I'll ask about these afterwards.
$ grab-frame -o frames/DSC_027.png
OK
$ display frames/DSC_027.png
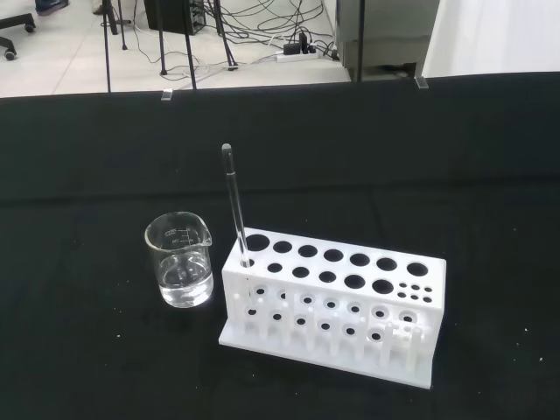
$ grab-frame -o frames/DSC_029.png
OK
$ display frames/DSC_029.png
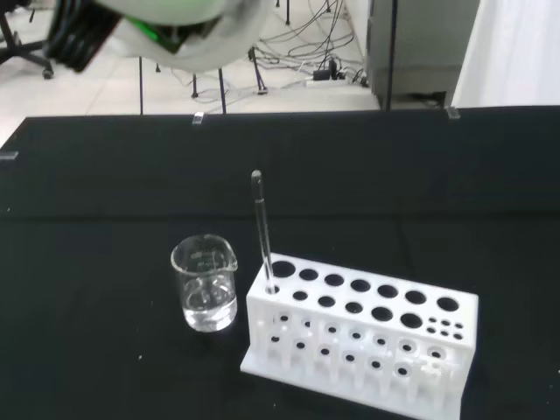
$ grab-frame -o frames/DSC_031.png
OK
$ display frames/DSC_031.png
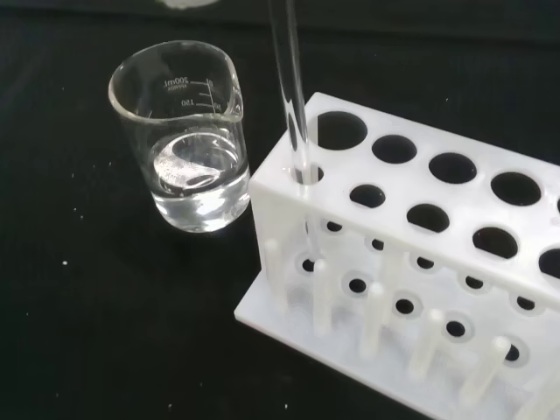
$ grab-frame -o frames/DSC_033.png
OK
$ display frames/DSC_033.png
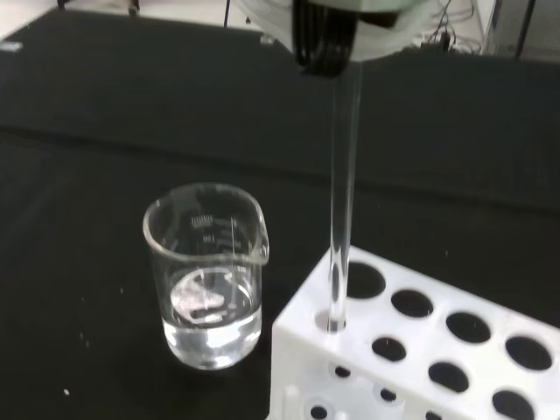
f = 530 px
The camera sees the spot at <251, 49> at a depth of 0.72 meters.
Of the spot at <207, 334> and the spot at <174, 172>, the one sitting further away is the spot at <174, 172>.
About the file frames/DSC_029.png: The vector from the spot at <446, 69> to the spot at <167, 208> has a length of 1.95 meters.
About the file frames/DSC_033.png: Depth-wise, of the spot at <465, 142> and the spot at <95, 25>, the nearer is the spot at <465, 142>.
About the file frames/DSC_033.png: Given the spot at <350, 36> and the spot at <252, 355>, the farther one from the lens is the spot at <252, 355>.
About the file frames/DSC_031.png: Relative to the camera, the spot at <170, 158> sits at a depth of 0.30 meters.
